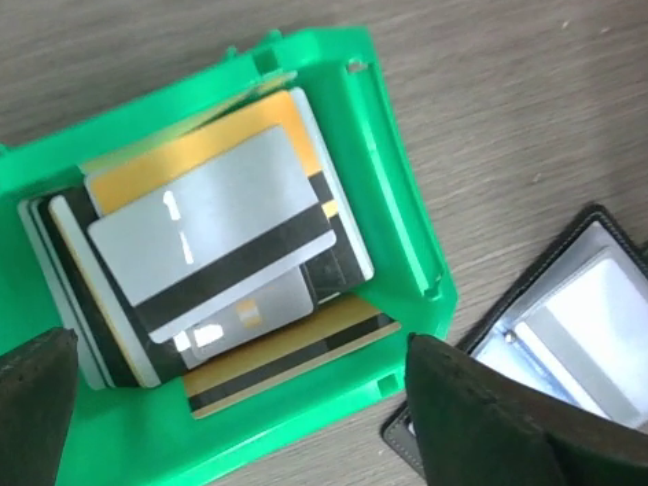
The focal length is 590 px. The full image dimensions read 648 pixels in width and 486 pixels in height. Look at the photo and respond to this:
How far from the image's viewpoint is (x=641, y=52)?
0.312 metres

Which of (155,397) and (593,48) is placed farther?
(593,48)

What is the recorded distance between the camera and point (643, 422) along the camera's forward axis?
0.318 metres

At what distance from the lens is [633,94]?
0.313 metres

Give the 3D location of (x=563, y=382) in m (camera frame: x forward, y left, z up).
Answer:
(0.306, -0.117, -0.069)

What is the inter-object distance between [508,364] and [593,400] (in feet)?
0.164

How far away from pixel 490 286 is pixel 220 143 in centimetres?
15.3

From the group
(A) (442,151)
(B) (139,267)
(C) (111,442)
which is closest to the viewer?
(C) (111,442)

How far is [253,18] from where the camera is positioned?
0.826 ft

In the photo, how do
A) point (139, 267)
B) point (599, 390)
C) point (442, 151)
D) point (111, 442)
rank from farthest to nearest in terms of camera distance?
1. point (599, 390)
2. point (442, 151)
3. point (139, 267)
4. point (111, 442)

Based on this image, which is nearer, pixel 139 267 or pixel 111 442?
pixel 111 442

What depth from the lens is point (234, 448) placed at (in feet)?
0.612

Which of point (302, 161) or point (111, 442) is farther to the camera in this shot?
point (302, 161)

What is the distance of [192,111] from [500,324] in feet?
0.633

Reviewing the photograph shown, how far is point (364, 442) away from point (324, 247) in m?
0.106

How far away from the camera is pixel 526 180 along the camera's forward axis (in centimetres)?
30.1

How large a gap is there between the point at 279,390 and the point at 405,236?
0.259ft

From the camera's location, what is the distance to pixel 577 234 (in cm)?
30.9

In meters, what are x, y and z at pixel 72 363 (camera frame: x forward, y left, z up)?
(0.137, 0.061, -0.029)

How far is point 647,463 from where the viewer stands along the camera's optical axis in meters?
0.069

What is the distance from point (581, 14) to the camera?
0.300 meters

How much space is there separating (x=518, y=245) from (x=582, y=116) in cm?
6.9

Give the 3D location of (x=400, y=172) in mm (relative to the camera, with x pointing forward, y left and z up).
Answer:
(240, -29, 27)
